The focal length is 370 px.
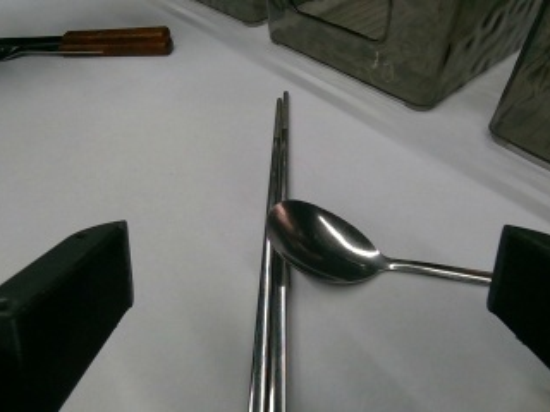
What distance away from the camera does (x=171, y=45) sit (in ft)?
0.998

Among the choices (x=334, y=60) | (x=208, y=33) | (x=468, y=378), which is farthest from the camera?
(x=208, y=33)

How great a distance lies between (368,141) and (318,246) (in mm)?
86

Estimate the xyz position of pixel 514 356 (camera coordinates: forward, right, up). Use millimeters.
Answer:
(128, 82, -51)

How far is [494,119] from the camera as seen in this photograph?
0.194 m

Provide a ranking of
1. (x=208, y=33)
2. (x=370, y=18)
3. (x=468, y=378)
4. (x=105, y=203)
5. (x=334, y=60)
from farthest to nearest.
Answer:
(x=208, y=33), (x=334, y=60), (x=370, y=18), (x=105, y=203), (x=468, y=378)

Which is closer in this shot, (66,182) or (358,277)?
(358,277)

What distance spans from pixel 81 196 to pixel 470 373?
0.197 m

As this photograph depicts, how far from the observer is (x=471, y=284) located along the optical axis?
5.77 inches

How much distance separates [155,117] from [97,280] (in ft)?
0.627

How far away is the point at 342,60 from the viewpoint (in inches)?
9.71

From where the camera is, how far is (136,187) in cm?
20.2

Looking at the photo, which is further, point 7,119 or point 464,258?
point 7,119

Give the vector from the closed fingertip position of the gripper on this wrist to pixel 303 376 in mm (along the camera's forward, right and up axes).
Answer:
(18, 2, -53)

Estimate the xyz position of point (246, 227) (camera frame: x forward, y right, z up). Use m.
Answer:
(0.176, -0.013, -0.010)

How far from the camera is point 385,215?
6.81 inches

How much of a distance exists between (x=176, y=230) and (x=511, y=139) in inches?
6.88

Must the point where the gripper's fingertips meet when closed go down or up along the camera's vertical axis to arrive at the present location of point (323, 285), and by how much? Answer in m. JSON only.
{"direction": "down", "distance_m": 0.026}

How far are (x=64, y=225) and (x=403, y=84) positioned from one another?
0.202m

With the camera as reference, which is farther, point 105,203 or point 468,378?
point 105,203

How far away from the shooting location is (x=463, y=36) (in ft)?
0.649

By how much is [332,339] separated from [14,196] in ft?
0.622

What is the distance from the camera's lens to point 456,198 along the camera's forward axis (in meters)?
0.175

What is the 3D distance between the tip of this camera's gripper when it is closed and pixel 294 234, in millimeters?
36

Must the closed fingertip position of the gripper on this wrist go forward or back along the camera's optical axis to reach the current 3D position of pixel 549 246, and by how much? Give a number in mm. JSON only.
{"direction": "back", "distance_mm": 38}

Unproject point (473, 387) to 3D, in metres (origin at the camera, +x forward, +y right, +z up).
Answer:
(0.123, 0.065, -0.060)

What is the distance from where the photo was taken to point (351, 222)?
0.565ft
